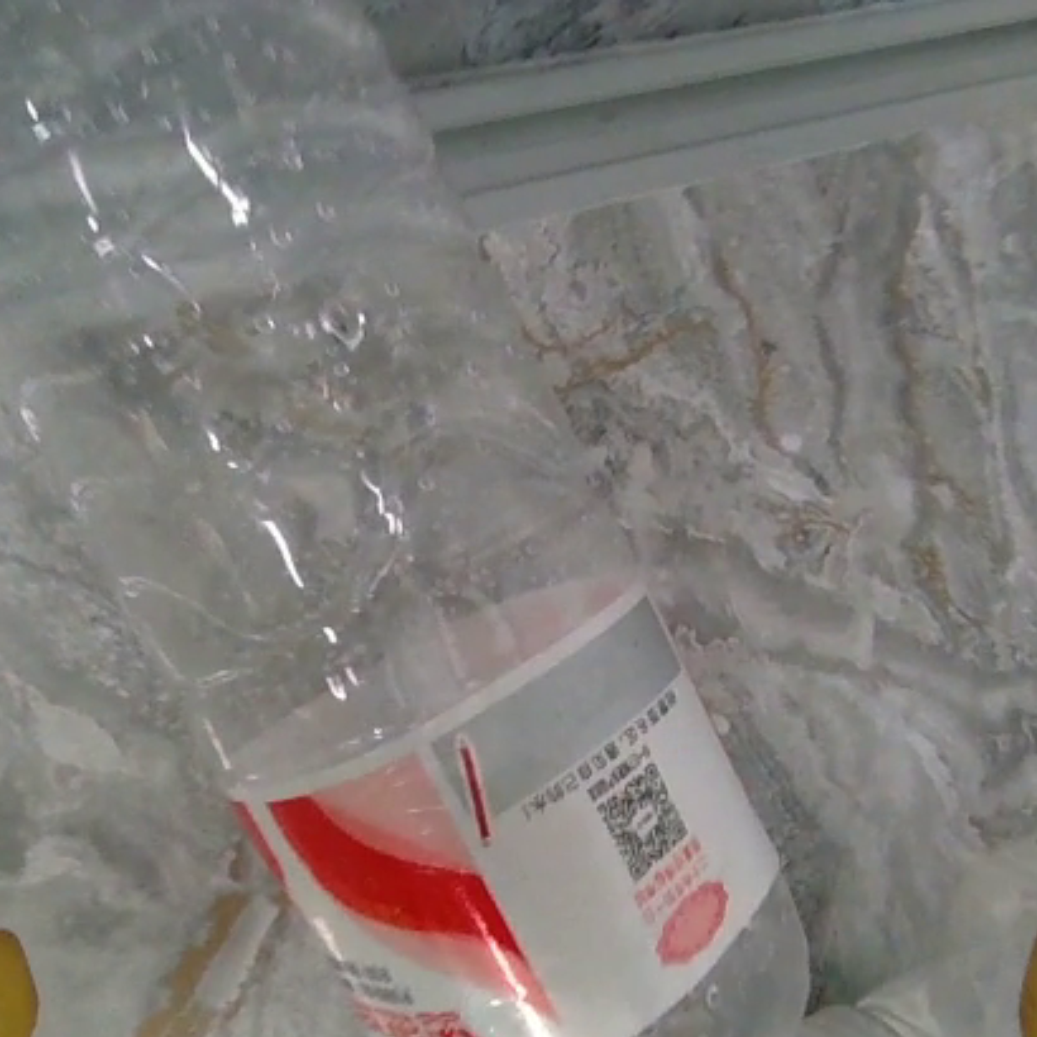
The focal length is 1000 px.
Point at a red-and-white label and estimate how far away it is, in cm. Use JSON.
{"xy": [522, 878], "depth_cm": 12.4}
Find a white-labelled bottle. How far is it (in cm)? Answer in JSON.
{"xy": [522, 782], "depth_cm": 12.4}
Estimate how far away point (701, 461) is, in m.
0.207
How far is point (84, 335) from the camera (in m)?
0.163
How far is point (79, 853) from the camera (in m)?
0.161
